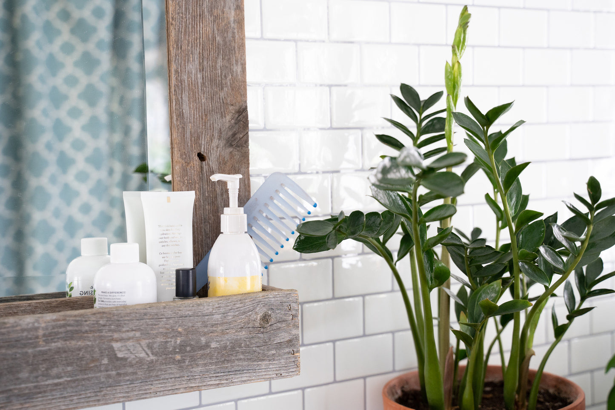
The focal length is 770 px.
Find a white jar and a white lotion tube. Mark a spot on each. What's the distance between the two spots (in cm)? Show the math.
White jar: at (124, 279), depth ≈ 104.7 cm
White lotion tube: at (168, 236), depth ≈ 112.4 cm
Offset across the image ≈ 7.1 cm
Depth offset = 112.4 - 104.7 = 7.7 cm
Straight-line distance = √(offset across the image² + depth offset²) = √(7.1² + 7.7²) = 10.5 cm
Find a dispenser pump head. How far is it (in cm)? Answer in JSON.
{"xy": [232, 210], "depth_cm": 112.6}
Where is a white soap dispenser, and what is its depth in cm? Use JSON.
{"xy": [233, 250], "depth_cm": 110.1}
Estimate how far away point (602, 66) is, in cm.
158.2
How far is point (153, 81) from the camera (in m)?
1.21
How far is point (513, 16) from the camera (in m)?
1.49
